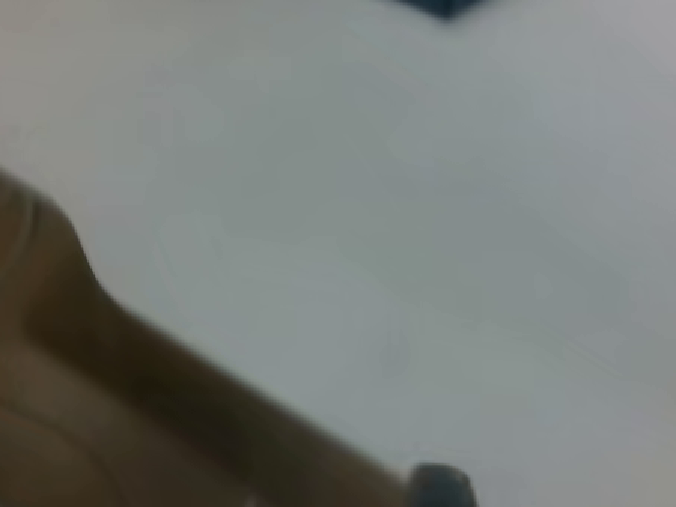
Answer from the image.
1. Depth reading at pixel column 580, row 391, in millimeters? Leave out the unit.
386
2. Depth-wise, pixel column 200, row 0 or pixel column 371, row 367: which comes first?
pixel column 371, row 367
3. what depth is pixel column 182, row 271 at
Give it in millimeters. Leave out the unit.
414
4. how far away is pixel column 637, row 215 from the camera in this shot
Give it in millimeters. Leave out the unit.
413
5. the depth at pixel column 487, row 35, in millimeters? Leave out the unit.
450
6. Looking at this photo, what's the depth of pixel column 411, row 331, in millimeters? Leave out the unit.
399
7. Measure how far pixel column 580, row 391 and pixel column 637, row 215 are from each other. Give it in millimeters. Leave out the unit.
86
